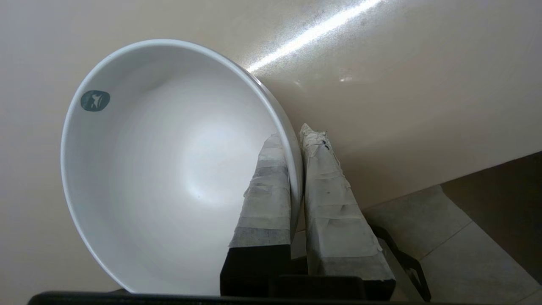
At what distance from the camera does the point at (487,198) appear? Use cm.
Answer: 54.2
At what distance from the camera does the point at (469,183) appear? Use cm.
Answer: 61.0
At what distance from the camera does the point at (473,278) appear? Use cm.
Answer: 111.0
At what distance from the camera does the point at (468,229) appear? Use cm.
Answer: 105.2
